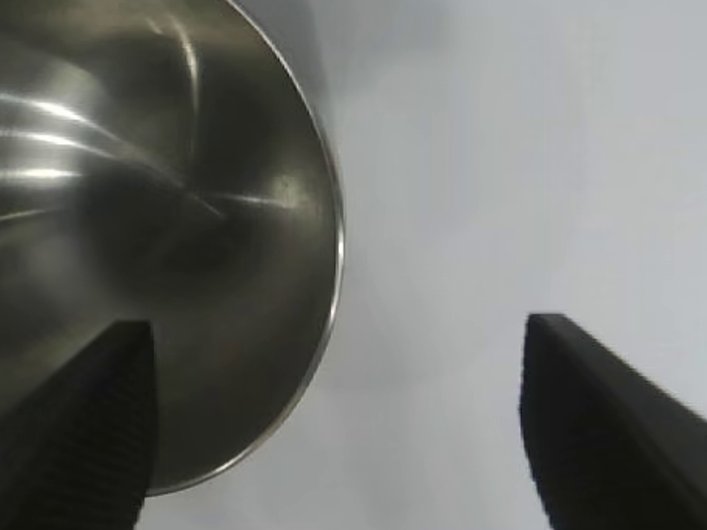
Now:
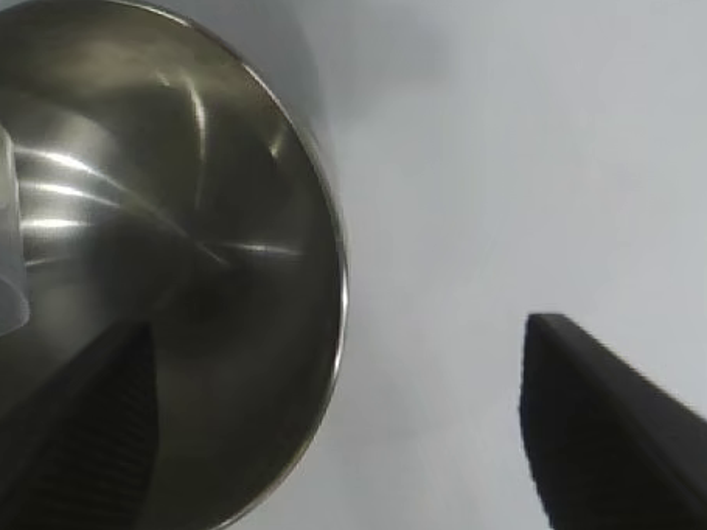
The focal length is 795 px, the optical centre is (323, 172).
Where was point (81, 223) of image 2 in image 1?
[72, 173]
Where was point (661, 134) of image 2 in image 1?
[662, 84]
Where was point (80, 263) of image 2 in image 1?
[71, 214]
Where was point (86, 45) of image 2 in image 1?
out of view
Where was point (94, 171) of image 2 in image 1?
[86, 121]
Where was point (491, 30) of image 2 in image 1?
out of view
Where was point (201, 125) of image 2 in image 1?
[193, 74]
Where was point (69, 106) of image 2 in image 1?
[58, 54]
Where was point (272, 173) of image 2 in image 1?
[268, 124]
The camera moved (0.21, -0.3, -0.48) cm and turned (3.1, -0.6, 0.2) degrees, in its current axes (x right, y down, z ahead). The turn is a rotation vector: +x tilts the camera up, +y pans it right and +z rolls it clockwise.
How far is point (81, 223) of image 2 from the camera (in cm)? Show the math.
Match in image 1: (72, 173)
Lens distortion: small
Corrected for the turn = (72, 173) rotated by (-3.1, 0.6, -0.2) degrees = (81, 217)
Disparity in y = 217 - 223 = -6 px, too small to triangulate
Depth ≈ 39.1 cm
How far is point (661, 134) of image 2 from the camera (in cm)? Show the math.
Match in image 1: (662, 84)
Lens distortion: small
Corrected for the turn = (662, 84) rotated by (-3.1, 0.6, -0.2) degrees = (670, 126)
Disparity in x = 670 - 661 = 9 px, too small to triangulate
Depth ≈ 33.7 cm
